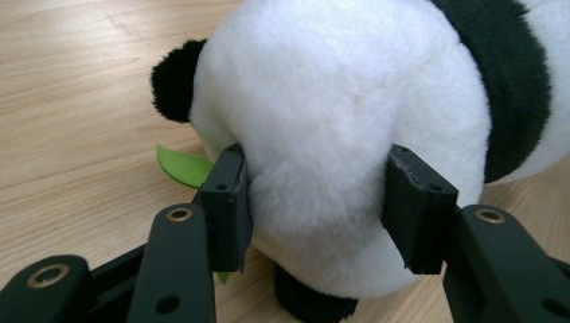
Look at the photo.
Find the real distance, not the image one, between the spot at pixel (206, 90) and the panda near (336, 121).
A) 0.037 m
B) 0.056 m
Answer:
B
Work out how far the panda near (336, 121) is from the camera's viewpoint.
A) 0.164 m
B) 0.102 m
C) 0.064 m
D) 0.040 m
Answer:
B
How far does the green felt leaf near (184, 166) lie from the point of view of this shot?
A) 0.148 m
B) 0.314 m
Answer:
A
